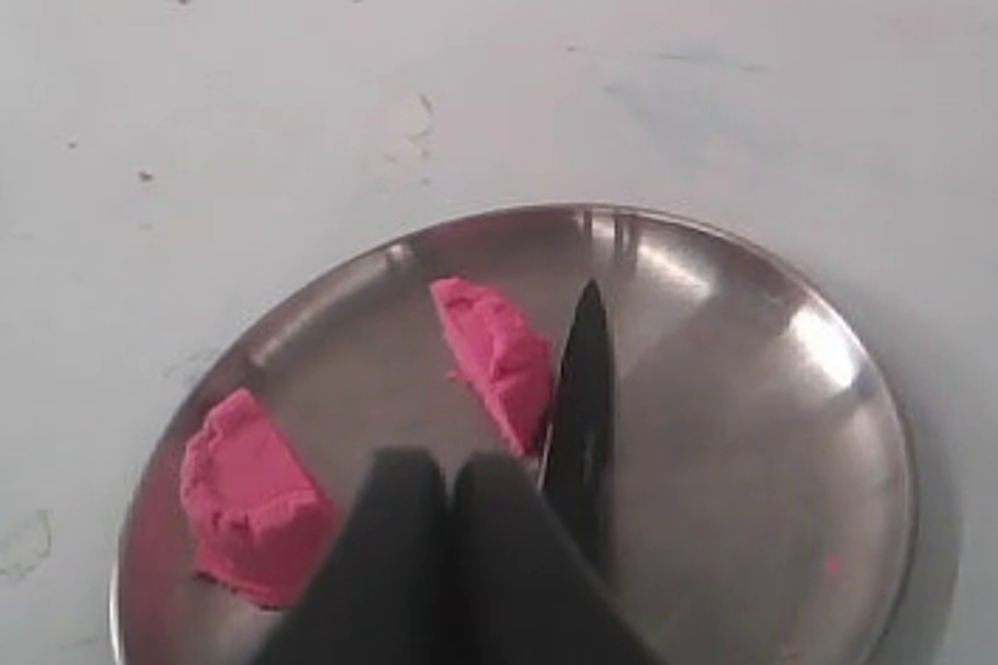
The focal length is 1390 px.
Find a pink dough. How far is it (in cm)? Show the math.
Position in the image: (260, 517)
Opposite edges: (194, 547), (302, 469)
Apparent size = sqrt((302 - 194)^2 + (547 - 469)^2) = 133 px
True size: about 4.4 cm
Distance from the camera = focal length * true size / apparent size = 1390 * 4.4 / 133 = 46.0 cm
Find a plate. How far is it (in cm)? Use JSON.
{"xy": [762, 480], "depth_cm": 42.0}
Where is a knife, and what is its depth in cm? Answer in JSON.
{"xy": [573, 474], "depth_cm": 44.0}
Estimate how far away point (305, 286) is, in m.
0.526
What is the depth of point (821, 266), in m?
0.482
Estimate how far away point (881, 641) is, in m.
0.374
